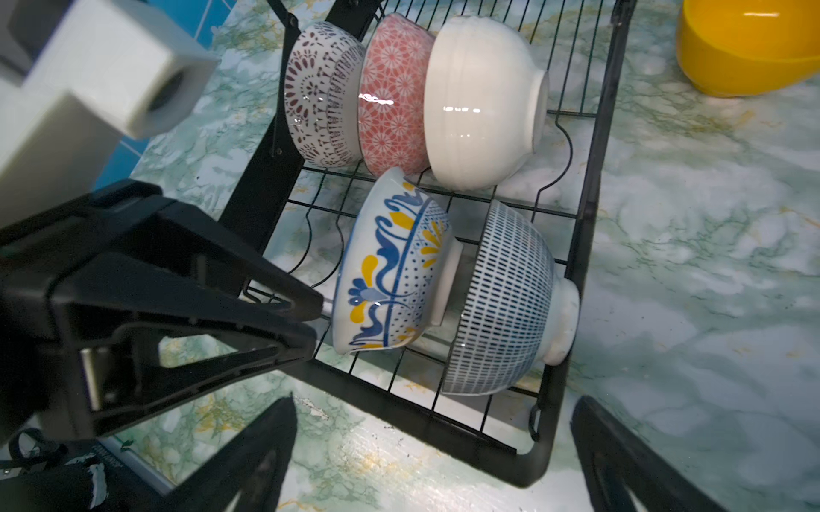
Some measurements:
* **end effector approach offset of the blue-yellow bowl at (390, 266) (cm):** 7
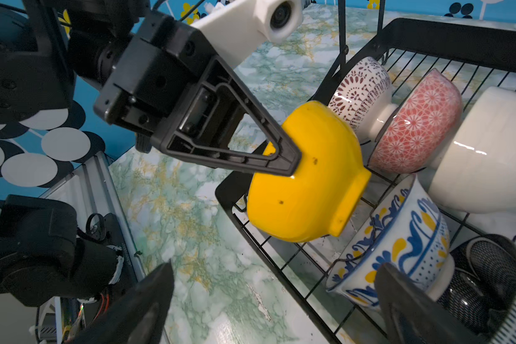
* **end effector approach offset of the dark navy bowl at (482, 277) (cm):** 5
